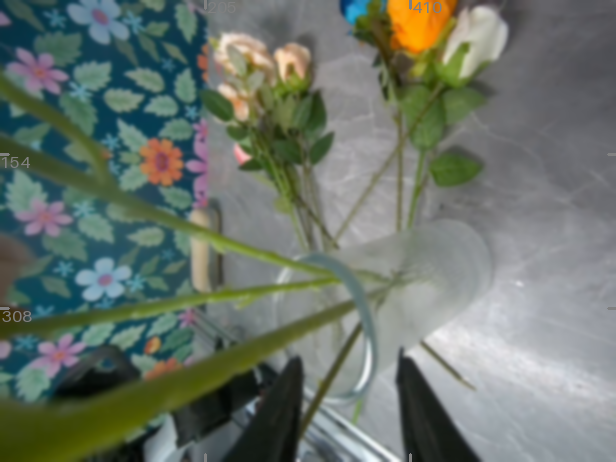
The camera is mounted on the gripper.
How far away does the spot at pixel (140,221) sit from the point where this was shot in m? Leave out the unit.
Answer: 0.68
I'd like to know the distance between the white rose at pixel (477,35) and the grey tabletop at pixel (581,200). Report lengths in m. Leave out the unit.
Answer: 0.15
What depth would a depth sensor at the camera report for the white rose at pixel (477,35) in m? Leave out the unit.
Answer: 0.19
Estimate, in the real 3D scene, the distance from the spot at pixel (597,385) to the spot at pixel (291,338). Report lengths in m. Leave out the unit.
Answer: 0.26
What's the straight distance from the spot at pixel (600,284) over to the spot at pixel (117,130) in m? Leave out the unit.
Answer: 0.82
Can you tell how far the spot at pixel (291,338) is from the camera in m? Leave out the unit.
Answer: 0.10
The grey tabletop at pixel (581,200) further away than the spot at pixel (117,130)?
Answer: No
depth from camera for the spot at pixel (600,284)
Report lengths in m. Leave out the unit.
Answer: 0.17
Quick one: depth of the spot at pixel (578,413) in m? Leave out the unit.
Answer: 0.19
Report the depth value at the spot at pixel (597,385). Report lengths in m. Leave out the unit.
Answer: 0.18
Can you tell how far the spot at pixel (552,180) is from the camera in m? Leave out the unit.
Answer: 0.19
